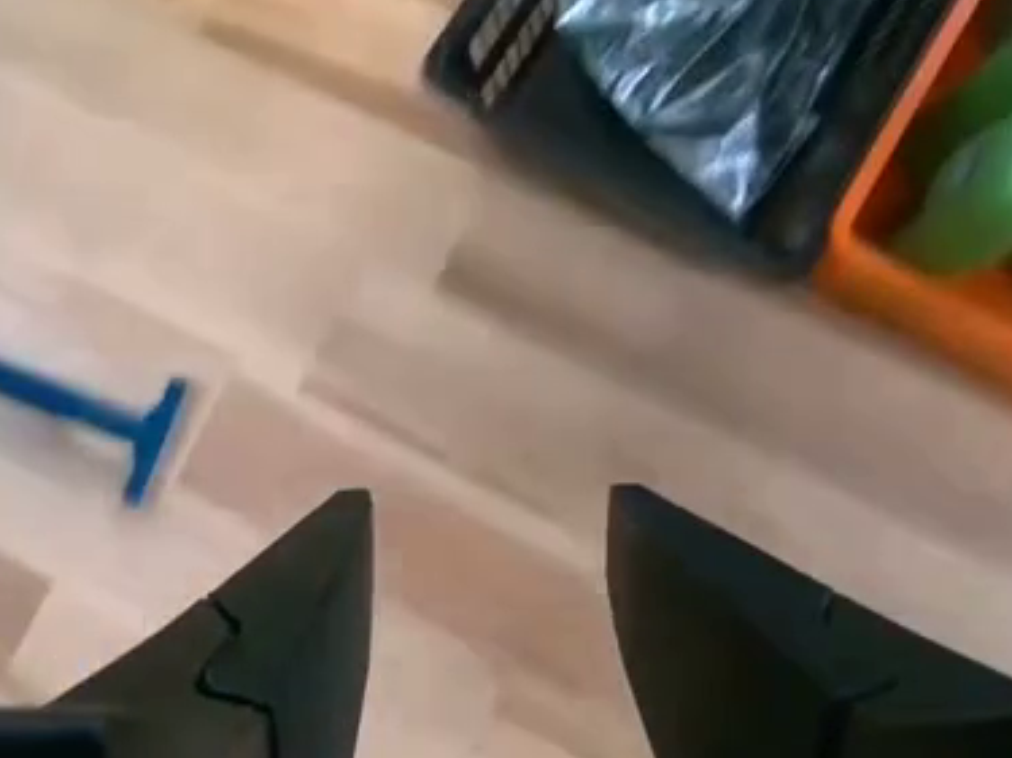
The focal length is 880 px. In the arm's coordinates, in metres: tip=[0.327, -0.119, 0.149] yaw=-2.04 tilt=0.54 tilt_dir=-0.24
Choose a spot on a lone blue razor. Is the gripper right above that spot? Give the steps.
Lone blue razor: pixel (25, 395)
Where the gripper would land: (522, 515)
Gap right in the picture ~ -0.153 m
Gap up in the picture ~ 0.036 m
Picture right, in the arm's axes = (cos(yaw), sin(yaw)) = (cos(-2.04), sin(-2.04)) = (-0.452, -0.892)
Picture up, in the arm's axes = (-sin(yaw), cos(yaw)) = (0.892, -0.452)
Move = gap right * picture right + gap up * picture up = -0.153 * (-0.452, -0.892) + 0.036 * (0.892, -0.452) = (0.101, 0.120) m
New position = tip + move = (0.327, -0.119) + (0.101, 0.120) = (0.428, 0.001) m
Distance to move = sqrt(0.101**2 + 0.120**2) = 0.157 m
Lined up (within 0.02 m)? 0.157 >= 0.02, so no
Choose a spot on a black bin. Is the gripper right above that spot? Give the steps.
Black bin: pixel (700, 17)
Where the gripper would land: (522, 515)
Gap right in the picture ~ 0.056 m
Gap up in the picture ~ 0.147 m
Picture right, in the arm's axes = (cos(yaw), sin(yaw)) = (cos(-2.04), sin(-2.04)) = (-0.452, -0.892)
Picture up, in the arm's axes = (-sin(yaw), cos(yaw)) = (0.892, -0.452)
Move = gap right * picture right + gap up * picture up = 0.056 * (-0.452, -0.892) + 0.147 * (0.892, -0.452) = (0.106, -0.116) m
New position = tip + move = (0.327, -0.119) + (0.106, -0.116) = (0.433, -0.235) m
Distance to move = sqrt(0.106**2 + (-0.116)**2) = 0.157 m
Lined up (within 0.02 m)? 0.157 >= 0.02, so no
